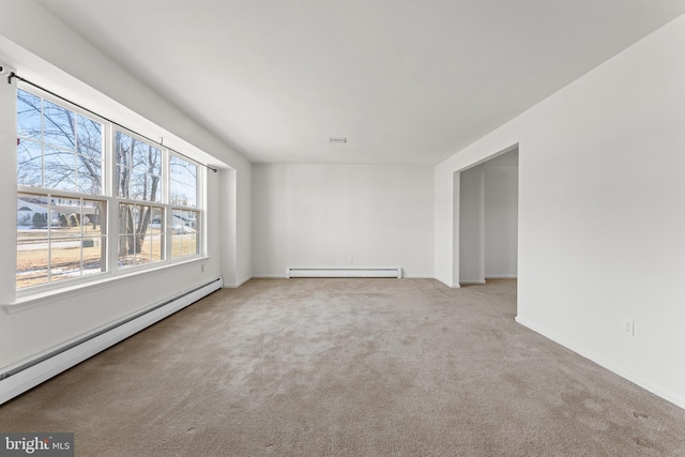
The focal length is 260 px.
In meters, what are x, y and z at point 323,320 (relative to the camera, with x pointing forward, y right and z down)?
(3.30, -0.23, 1.15)

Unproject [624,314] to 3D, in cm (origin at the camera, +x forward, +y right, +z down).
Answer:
(207, 222, 67)

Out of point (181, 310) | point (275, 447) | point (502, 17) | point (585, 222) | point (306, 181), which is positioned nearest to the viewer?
point (275, 447)

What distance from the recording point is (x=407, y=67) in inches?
89.8

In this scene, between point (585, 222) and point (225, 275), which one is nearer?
point (585, 222)

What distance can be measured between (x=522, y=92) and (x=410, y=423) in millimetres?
3125

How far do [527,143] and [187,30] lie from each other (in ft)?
11.6

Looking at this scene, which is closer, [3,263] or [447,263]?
[3,263]

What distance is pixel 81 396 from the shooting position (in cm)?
178

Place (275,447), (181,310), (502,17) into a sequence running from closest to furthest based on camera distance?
(275,447)
(502,17)
(181,310)

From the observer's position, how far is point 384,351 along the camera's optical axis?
2.48 metres

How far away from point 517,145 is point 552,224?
3.87 ft

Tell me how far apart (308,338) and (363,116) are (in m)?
2.70

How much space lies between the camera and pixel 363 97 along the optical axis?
111 inches

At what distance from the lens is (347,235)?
6023 millimetres

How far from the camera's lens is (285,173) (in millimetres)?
5980

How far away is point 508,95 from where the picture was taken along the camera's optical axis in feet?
9.04

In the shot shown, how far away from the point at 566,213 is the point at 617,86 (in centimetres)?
111

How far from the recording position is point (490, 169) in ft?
20.2

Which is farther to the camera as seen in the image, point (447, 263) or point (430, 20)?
point (447, 263)

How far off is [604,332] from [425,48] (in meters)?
2.76

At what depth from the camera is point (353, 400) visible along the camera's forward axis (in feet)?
5.77

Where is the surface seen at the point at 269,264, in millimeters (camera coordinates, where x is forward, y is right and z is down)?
(5984, -1665, 826)
